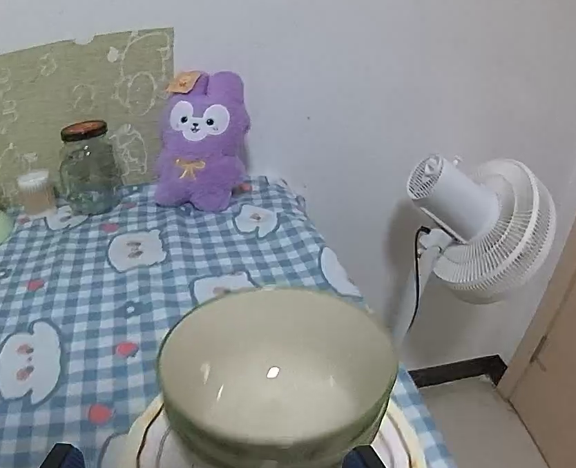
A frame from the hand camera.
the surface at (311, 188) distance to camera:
82.3 cm.
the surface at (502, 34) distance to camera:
76.3 cm.
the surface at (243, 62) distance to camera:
67.4 cm.
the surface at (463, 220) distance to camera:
70.5 cm.
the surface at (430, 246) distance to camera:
75.8 cm.
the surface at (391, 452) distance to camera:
25.1 cm.
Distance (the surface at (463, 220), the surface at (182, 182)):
46.9 cm.
